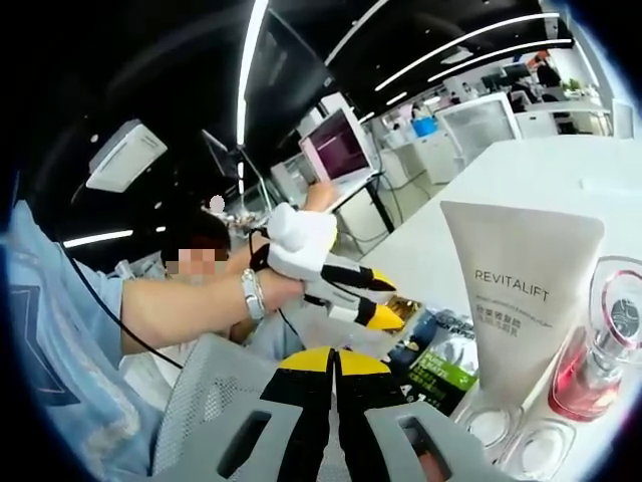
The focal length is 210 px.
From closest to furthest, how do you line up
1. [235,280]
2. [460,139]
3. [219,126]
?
[235,280], [460,139], [219,126]

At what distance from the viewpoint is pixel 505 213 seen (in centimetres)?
4.6

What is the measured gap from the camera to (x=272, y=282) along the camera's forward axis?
0.839ft

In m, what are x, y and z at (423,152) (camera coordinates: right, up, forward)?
(1.242, 1.380, 2.534)

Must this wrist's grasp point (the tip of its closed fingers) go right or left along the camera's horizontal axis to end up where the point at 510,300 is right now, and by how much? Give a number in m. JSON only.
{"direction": "right", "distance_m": 0.052}

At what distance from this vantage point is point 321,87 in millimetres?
449

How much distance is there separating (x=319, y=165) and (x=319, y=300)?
722 mm

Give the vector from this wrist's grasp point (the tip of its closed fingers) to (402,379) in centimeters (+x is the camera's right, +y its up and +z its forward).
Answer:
(6.3, -8.4, 6.5)

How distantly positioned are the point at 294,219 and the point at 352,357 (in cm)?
15.0

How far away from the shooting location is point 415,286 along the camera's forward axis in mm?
316

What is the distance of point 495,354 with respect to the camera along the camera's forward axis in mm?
71

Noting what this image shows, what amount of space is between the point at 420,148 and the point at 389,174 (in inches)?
32.37

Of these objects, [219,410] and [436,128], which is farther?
[436,128]

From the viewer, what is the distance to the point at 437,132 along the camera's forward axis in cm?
221.8

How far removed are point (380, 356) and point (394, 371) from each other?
3.3 centimetres

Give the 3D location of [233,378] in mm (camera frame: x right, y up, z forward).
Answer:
(-111, -139, 183)

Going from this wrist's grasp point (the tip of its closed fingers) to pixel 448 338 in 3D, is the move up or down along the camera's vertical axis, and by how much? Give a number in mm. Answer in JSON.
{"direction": "down", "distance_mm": 44}

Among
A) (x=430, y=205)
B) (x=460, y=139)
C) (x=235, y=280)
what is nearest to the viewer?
(x=235, y=280)

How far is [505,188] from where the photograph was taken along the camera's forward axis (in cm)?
38.2

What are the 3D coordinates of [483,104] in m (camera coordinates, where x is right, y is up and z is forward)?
(0.747, 0.737, 0.673)

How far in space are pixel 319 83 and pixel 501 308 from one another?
2.009ft

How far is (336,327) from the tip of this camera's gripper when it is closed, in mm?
220

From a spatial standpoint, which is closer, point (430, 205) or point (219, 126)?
point (430, 205)

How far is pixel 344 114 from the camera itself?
56.8cm

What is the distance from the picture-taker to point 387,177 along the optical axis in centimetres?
332.5

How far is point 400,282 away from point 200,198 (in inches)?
171.26

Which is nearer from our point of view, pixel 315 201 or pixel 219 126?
pixel 315 201
